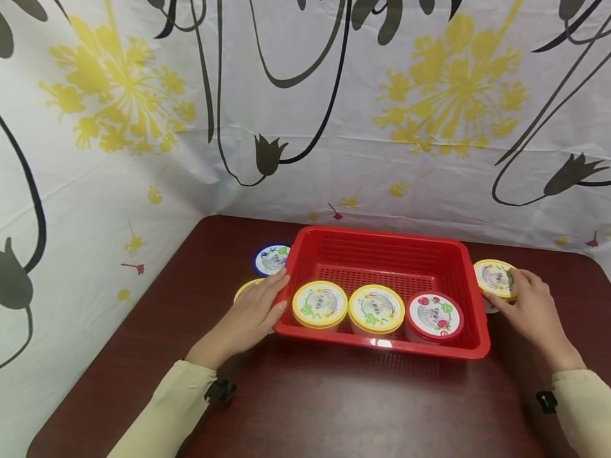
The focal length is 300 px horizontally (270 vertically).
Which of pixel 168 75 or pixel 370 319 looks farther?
pixel 168 75

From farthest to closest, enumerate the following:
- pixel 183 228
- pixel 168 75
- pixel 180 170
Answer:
pixel 183 228
pixel 180 170
pixel 168 75

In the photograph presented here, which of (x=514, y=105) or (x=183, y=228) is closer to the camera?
(x=514, y=105)

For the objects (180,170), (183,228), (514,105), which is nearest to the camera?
(514,105)

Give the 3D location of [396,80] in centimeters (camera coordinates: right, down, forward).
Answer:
(14.7, -26.8, 48.1)

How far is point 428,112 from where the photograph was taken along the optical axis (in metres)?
0.51

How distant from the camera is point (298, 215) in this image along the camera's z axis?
78.5 centimetres

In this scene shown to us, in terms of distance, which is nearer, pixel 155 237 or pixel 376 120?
pixel 376 120

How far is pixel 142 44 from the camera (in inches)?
20.21

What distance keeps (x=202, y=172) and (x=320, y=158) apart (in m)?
0.28

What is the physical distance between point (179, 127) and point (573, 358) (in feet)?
2.58

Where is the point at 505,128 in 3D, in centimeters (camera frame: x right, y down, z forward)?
(35.0, -19.6, 49.9)

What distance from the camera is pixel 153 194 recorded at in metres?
0.66

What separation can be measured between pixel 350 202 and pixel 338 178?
0.264 feet

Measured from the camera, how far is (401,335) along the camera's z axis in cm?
55.9

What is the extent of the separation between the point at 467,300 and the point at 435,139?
0.33 m

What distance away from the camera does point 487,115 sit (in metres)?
0.50

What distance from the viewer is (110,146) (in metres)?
0.55

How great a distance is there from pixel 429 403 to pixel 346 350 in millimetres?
160

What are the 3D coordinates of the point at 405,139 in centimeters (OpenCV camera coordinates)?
(18.9, -18.7, 55.6)

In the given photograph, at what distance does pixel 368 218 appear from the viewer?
2.426 ft

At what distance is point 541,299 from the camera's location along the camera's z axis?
44.9 cm

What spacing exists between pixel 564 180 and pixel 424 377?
0.50m
